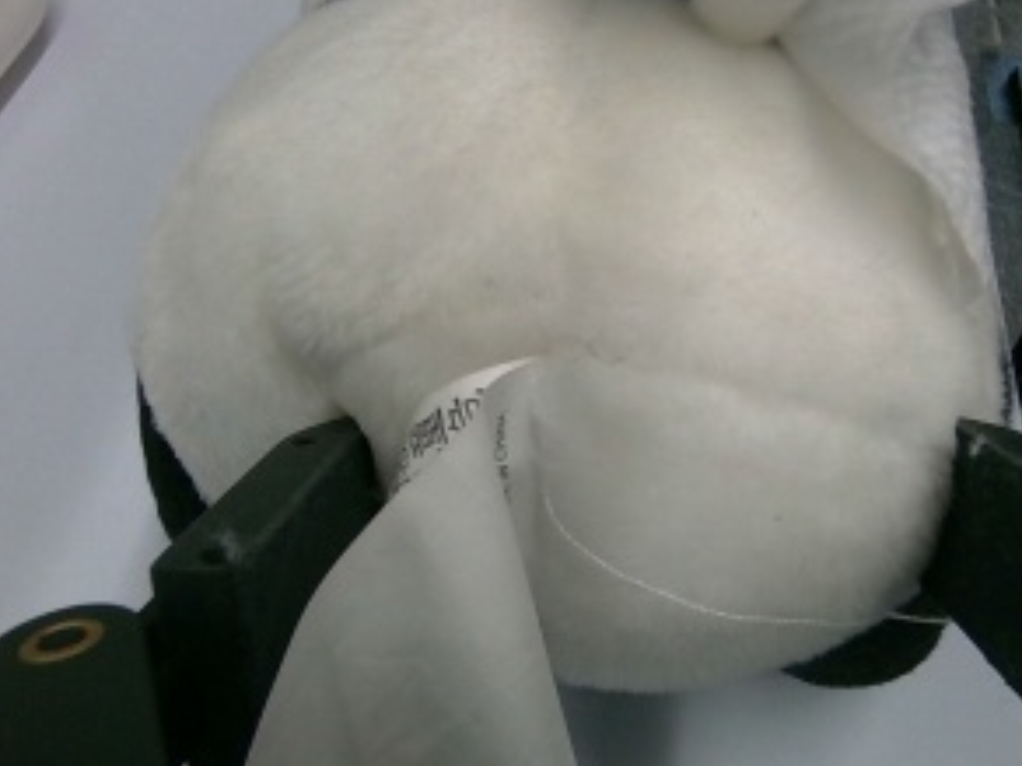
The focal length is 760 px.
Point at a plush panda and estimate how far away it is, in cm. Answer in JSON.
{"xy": [628, 190], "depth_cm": 10.2}
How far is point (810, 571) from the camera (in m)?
0.097
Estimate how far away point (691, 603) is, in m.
0.097
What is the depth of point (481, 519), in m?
0.070
